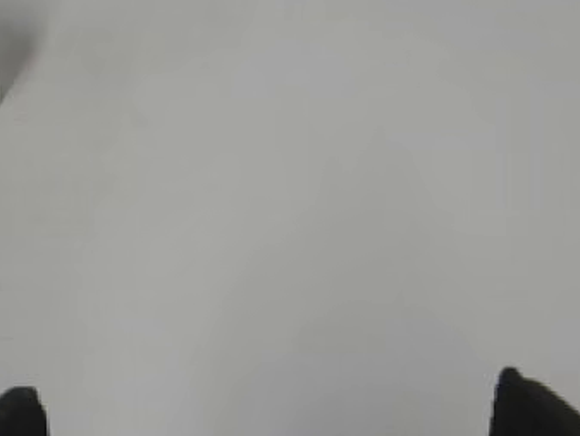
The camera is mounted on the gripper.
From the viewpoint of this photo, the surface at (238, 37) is 489 mm away.
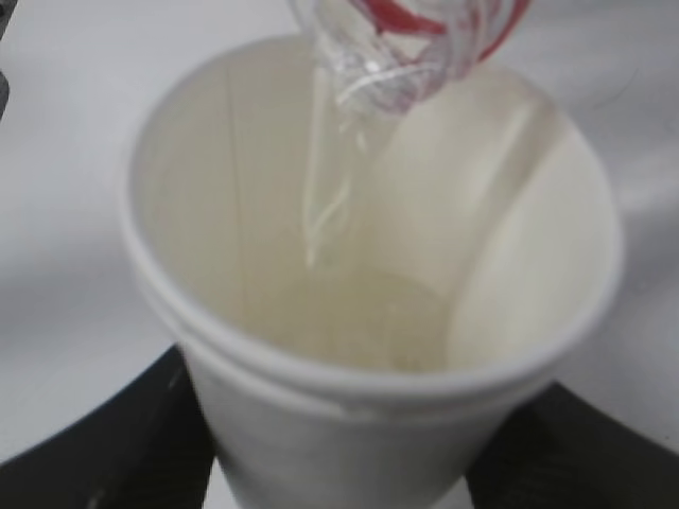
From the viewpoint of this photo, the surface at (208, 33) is 331 mm away.
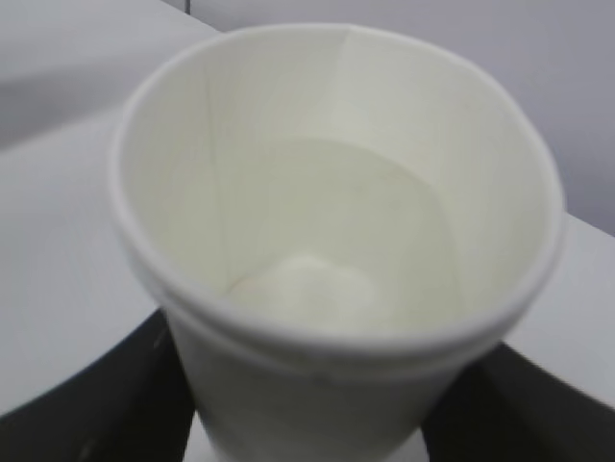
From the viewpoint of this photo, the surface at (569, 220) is 273 mm away.
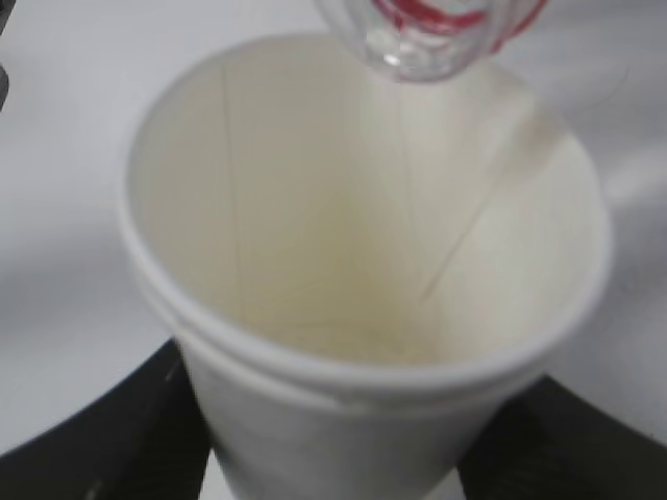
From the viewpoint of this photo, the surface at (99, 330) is 218 mm away.
